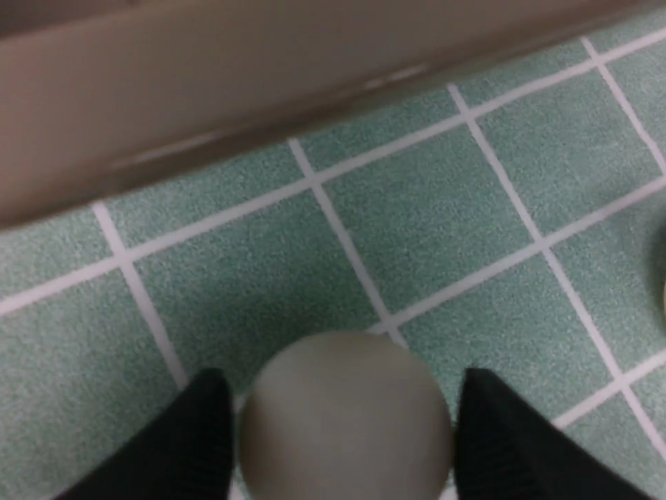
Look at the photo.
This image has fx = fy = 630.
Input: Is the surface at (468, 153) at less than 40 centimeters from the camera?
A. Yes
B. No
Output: A
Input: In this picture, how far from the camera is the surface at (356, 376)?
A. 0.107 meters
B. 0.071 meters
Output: A
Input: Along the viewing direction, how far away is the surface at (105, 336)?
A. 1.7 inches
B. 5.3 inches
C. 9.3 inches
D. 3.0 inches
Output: B
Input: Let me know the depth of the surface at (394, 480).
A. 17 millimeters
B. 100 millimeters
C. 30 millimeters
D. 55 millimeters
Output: B
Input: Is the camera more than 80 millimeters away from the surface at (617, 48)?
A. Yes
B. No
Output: A
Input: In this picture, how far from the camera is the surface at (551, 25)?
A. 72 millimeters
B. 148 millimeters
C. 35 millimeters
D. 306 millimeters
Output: A
